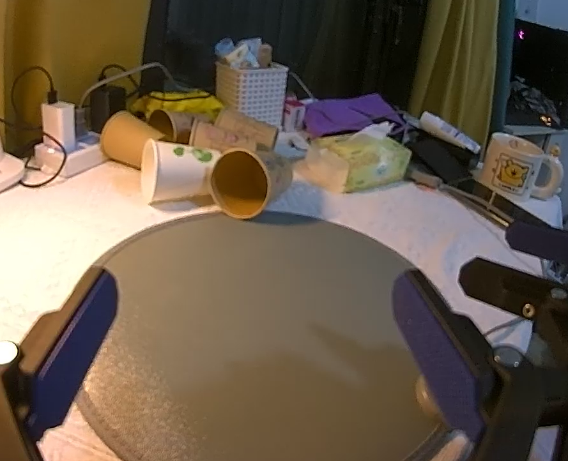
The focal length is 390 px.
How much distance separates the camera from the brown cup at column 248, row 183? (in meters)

0.43

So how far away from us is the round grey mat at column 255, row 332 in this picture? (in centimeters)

28

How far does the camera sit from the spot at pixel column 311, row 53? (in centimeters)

108

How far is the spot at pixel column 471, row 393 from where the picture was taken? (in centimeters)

7

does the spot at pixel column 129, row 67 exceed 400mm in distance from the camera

Yes

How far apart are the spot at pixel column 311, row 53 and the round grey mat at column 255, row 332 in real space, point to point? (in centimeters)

101

